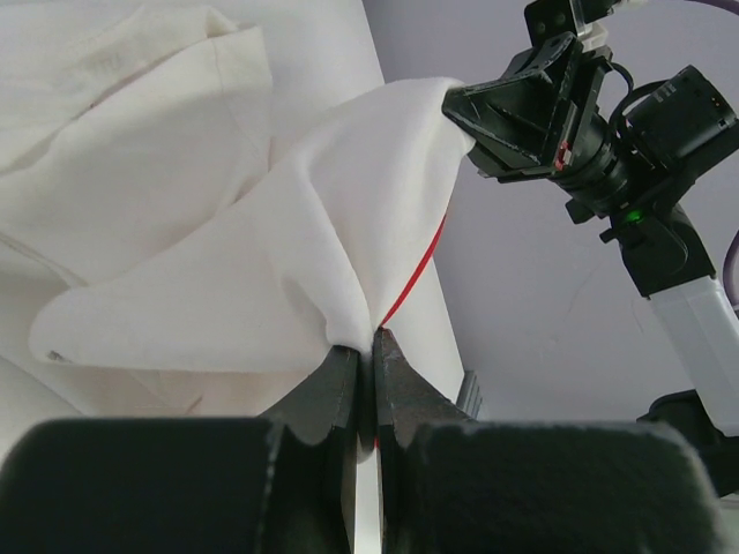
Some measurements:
| nearest to cam (the spot at pixel (193, 359)|the spot at pixel (385, 136)) | spot at pixel (193, 359) |
| deeper of the spot at pixel (4, 210) and the fabric at pixel (289, 254) | spot at pixel (4, 210) |
| the spot at pixel (23, 351) distance to camera (centimeters) | 21.8 |
| the spot at pixel (509, 54) camera distance (centimeters) | 65.2 |
| viewer distance to the spot at pixel (349, 324) (centimeters) | 12.3 |
| 3D distance between the spot at pixel (4, 210) and the fabric at pixel (289, 254) (centimeters) | 16.7 |
| the spot at pixel (374, 266) distance to camera (centimeters) | 15.0 |
